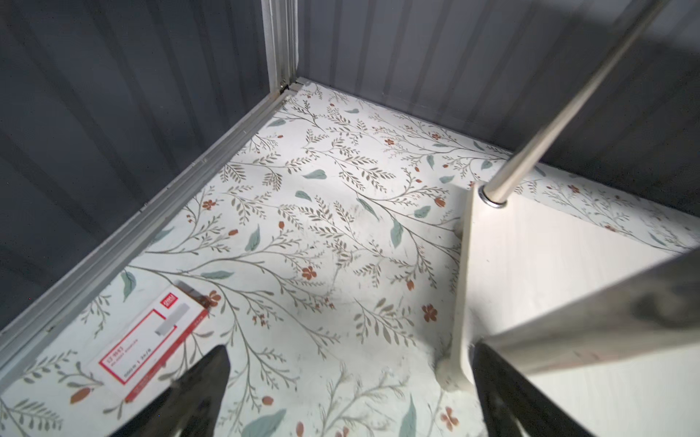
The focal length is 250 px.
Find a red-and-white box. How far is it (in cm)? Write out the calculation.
Location: (125, 366)
Edge pixels: (132, 322), (170, 356)
Size in pixels = sqrt((170 - 132)^2 + (356 - 322)^2) = 51 px
True size: about 4.0 cm
Distance = focal length * true size / size in pixels = 250 * 4.0 / 51 = 19.6 cm
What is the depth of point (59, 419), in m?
0.166
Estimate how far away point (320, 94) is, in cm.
44.8
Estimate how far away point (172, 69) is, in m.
0.298
